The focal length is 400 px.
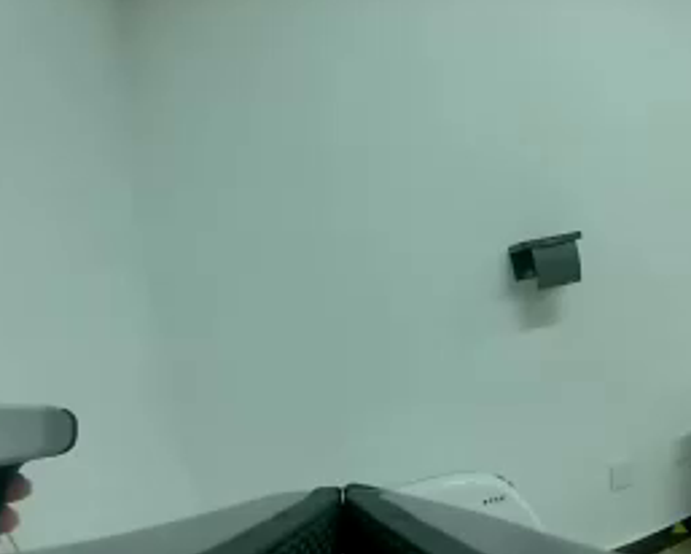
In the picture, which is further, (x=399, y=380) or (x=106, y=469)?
(x=399, y=380)

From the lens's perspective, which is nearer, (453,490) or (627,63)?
(453,490)

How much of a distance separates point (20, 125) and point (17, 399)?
600mm

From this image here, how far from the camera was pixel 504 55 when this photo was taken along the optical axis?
1.111 m

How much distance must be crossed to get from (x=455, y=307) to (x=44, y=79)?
123.2 cm

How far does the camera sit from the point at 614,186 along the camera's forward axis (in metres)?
1.064

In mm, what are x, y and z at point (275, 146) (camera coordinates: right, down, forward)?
(-202, -377, 1132)

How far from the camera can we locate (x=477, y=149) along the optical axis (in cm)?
109.6

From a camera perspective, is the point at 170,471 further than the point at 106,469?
Yes

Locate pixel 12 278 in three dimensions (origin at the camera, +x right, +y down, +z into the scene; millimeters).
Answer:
(-667, 2, 679)

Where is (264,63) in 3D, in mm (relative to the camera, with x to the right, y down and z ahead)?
(-248, -659, 1153)

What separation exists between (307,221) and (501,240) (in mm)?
538

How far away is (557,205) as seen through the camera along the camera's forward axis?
1.072m

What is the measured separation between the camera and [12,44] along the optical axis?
719mm

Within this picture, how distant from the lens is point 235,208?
112.8 cm

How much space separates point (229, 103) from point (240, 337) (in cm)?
69.9

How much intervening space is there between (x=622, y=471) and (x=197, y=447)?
4.142 ft

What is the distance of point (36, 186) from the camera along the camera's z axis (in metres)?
0.780

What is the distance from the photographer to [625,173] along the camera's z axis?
3.490 feet

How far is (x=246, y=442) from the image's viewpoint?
42.61 inches

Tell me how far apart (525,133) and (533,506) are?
1.088 meters
